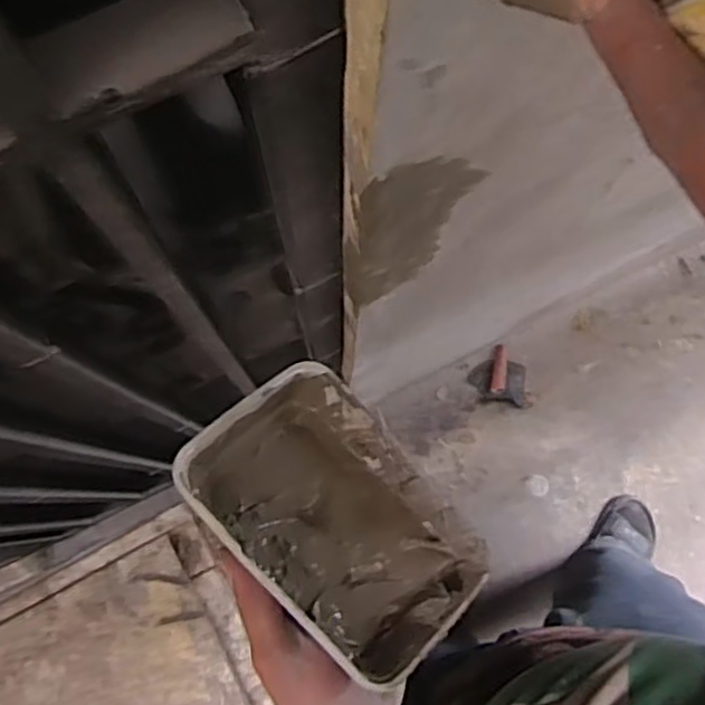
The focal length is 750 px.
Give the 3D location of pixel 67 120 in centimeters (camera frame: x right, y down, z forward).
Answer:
(-10.6, -8.6, 27.8)

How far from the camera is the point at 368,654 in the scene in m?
0.432

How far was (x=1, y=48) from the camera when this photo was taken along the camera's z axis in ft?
0.760

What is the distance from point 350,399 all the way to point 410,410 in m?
1.119

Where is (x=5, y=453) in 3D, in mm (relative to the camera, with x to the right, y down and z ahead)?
(-358, 104, 774)

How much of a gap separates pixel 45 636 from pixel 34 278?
1.137ft

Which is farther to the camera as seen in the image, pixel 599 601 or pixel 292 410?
pixel 599 601

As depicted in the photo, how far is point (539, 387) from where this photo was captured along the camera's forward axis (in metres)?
1.652

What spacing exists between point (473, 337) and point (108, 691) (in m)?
1.053

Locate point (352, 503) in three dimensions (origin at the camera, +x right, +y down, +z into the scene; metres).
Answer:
(0.000, 0.094, 0.469)

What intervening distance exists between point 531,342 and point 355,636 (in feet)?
4.146

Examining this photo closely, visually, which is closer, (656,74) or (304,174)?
(656,74)

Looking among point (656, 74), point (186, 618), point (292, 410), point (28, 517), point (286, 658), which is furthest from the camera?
point (28, 517)

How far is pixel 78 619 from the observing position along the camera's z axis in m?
0.732

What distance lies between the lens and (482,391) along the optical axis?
1610 millimetres

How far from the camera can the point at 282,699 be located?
419mm

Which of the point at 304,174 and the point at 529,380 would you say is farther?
the point at 529,380

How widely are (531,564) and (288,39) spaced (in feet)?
4.755

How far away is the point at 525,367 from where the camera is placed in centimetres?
163.8

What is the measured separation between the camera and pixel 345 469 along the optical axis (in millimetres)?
474

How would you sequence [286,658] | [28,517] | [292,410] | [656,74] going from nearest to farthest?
[656,74]
[286,658]
[292,410]
[28,517]

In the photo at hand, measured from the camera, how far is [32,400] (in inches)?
27.03

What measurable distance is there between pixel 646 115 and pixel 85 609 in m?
0.702
